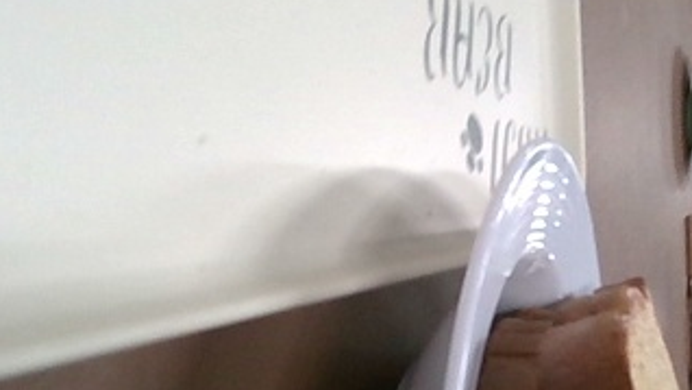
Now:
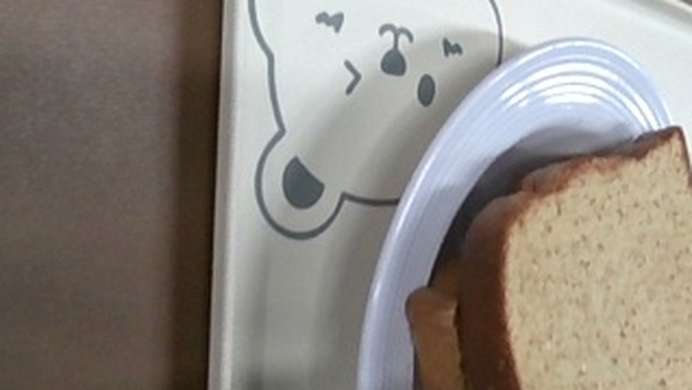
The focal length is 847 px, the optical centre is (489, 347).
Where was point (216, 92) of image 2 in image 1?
out of view
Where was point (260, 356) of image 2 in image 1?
out of view
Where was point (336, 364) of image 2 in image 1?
out of view
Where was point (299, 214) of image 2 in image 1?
out of view
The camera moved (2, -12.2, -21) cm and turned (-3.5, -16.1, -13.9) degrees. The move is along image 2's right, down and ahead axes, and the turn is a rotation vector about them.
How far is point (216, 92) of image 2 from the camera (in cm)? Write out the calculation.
Match in image 1: out of view, so can't triangulate
Estimated depth: about 23.5 cm
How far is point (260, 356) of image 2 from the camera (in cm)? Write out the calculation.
Match in image 1: out of view, so can't triangulate
Estimated depth: about 26.6 cm
